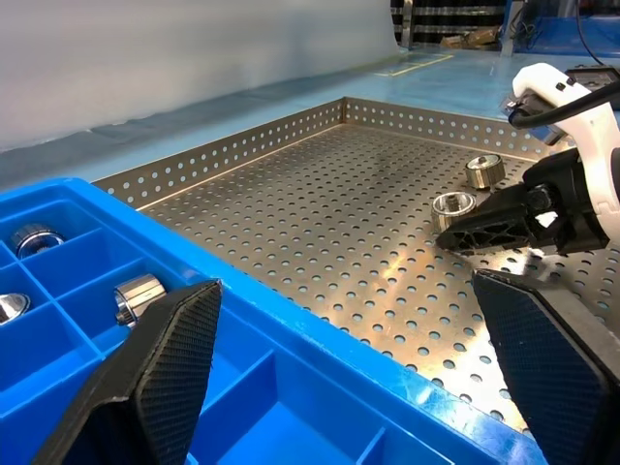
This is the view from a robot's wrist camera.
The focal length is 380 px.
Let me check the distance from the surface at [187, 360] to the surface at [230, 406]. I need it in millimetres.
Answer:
91 millimetres.
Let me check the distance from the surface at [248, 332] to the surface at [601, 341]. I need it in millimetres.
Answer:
139 millimetres.
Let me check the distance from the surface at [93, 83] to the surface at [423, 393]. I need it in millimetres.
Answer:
626 millimetres.
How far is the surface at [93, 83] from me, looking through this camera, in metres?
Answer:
0.560 metres.
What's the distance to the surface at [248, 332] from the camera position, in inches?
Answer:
7.0 inches.
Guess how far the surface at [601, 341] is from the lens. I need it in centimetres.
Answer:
6.5 centimetres.
